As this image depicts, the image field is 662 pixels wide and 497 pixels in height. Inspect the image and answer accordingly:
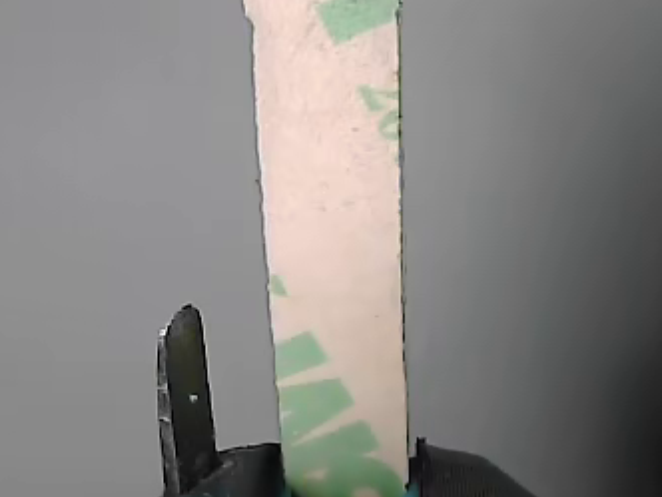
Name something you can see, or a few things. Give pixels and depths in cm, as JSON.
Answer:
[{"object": "gray box", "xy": [621, 116], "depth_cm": 18.6}]

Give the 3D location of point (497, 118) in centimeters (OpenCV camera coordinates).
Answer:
(2.3, -1.8, 19.3)

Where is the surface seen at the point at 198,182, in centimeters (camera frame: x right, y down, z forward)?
(-2.1, -1.0, 21.3)

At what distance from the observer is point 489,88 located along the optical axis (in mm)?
191

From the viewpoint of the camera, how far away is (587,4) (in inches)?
7.12

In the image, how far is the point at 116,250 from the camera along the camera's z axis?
224 millimetres

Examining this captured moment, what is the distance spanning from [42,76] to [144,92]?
1.7 centimetres

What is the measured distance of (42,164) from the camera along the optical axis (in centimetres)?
21.9

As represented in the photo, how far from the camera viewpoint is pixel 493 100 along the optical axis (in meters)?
0.192

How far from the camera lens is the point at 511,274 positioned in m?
0.203

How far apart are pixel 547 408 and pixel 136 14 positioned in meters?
0.087

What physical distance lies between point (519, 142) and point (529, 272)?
0.020 meters

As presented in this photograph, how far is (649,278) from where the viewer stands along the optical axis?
0.196 m

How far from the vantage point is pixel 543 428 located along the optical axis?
21.3 centimetres
